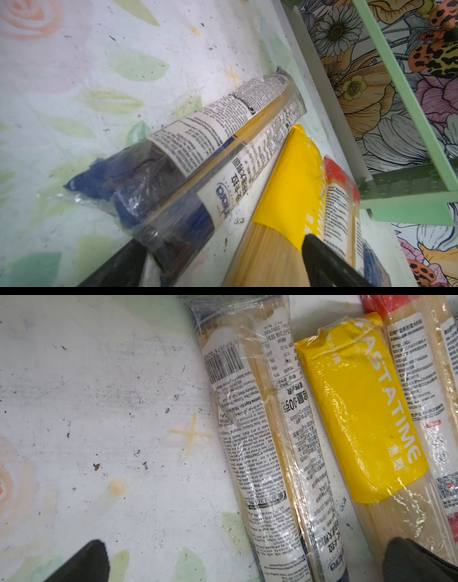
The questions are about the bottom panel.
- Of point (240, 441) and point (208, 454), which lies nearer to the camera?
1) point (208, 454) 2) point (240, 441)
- 2
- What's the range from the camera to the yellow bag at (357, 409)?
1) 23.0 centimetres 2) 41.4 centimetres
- 1
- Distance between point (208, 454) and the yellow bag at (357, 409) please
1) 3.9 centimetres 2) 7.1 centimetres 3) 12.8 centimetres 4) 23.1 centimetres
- 3
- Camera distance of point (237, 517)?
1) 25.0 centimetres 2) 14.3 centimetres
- 1
